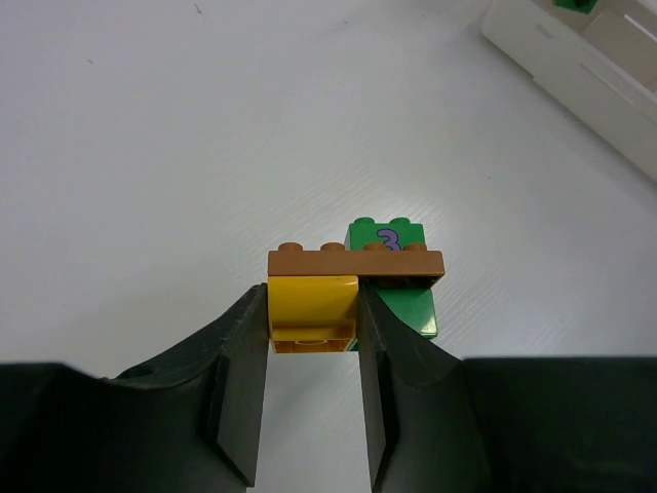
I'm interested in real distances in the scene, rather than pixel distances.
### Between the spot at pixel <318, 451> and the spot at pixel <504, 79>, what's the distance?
It's about 14.7 in.

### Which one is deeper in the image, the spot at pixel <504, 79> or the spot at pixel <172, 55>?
The spot at pixel <504, 79>, by depth.

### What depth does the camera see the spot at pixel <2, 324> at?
10.3 in from the camera.

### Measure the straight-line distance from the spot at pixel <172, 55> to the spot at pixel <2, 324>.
I'd say 9.6 in.

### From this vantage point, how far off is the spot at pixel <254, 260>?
Around 11.8 in.

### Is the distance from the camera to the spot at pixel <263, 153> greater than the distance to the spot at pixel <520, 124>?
no

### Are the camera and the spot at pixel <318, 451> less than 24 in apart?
yes

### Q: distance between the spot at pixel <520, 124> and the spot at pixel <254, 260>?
Best guess: 11.1 in.

